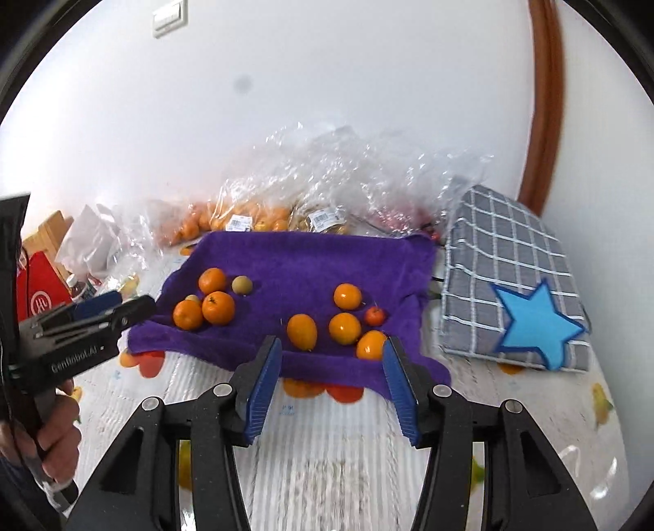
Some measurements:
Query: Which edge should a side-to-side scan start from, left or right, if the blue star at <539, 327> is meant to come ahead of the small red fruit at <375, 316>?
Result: right
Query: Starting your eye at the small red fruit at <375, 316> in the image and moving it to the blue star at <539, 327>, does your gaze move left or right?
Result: right
